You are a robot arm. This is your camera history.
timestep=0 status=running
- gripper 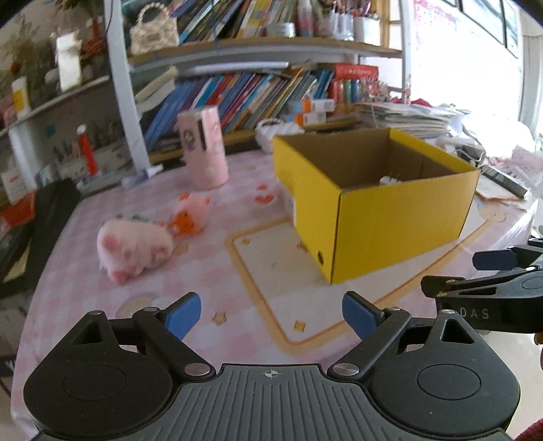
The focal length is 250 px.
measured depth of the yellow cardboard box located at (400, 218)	24.8 cm
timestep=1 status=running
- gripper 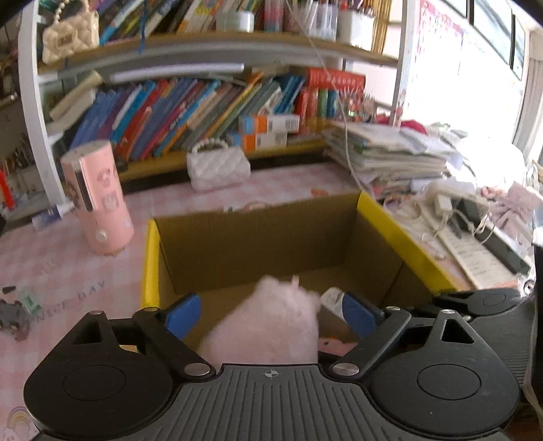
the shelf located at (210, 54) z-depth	51.3 cm
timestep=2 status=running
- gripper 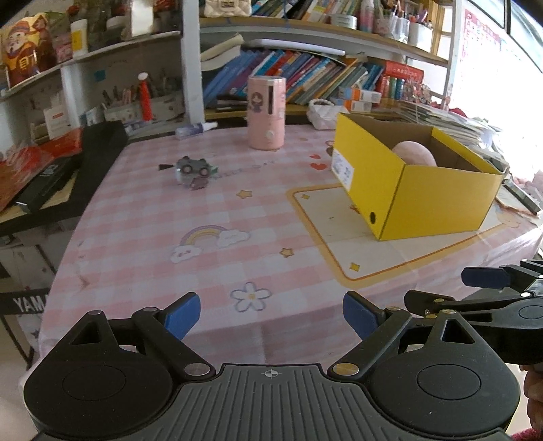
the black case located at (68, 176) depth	41.5 cm
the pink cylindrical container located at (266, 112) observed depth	48.4 cm
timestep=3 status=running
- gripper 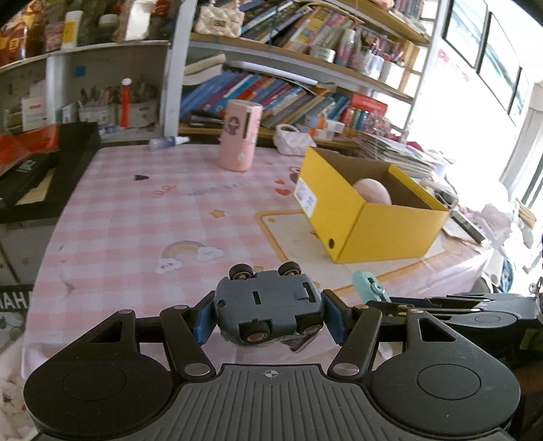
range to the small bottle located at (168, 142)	61.3 cm
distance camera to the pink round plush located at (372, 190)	38.8 cm
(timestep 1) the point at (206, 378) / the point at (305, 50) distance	72.8 cm
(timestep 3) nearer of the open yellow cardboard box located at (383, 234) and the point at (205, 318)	the point at (205, 318)
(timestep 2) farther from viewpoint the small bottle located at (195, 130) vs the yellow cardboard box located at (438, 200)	the small bottle
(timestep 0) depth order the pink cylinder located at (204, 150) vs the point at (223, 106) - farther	the point at (223, 106)
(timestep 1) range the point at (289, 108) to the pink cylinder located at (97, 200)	52.6 cm
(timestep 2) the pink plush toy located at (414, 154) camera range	29.7 cm
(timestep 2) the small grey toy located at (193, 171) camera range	38.7 cm
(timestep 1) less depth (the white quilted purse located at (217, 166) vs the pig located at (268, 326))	the pig
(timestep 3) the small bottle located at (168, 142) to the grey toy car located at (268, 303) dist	63.6 cm
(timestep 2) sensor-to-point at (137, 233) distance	32.3 cm
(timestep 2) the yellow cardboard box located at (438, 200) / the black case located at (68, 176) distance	69.2 cm
